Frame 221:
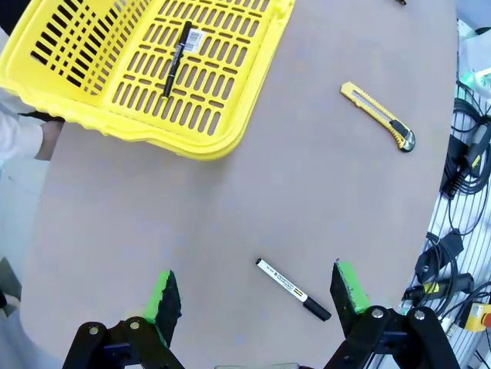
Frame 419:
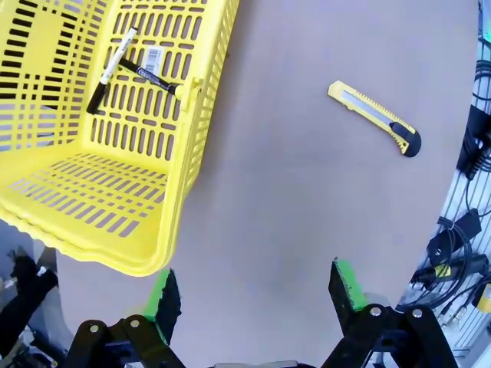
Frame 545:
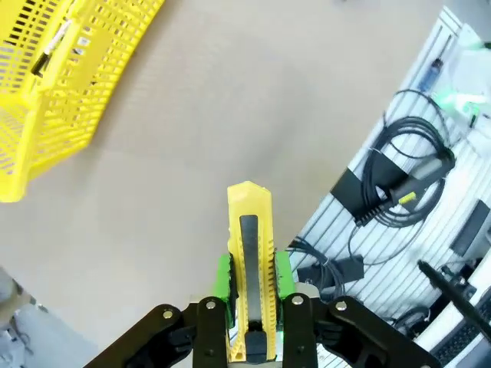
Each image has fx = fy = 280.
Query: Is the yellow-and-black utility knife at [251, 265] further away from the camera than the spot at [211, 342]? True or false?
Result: true
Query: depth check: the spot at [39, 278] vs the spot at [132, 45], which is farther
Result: the spot at [39, 278]
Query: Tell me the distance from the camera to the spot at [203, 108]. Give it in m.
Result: 0.371 m
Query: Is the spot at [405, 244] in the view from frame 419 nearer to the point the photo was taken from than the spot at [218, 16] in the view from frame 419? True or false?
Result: false
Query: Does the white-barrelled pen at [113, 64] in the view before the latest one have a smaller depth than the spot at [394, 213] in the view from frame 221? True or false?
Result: true
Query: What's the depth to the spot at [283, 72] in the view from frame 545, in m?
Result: 0.352 m
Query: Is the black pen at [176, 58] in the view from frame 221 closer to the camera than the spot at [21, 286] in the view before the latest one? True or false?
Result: true
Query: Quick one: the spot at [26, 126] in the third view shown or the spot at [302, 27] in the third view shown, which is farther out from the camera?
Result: the spot at [302, 27] in the third view shown
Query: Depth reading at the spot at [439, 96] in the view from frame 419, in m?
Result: 0.299 m
